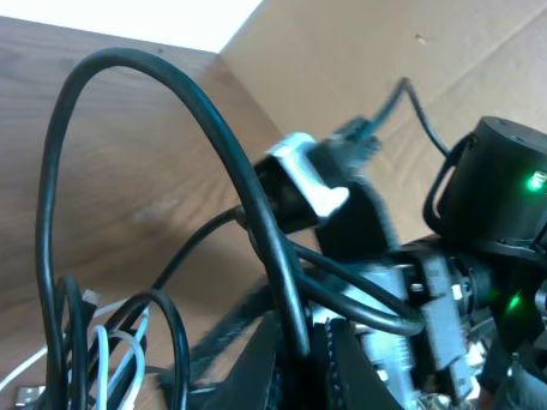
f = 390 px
<question>distance camera the spot at pixel (x=403, y=198)</question>
<answer>0.881 m</answer>
<question>Quick check: how far is the spot at pixel (x=185, y=38) from the spot at pixel (x=151, y=338)?</question>
<answer>0.646 m</answer>
<question>Guess how far the spot at pixel (x=476, y=158) is from the lens.</question>
<answer>0.189 m</answer>
<question>Range to the spot at pixel (x=180, y=215)?</question>
<answer>0.519 m</answer>
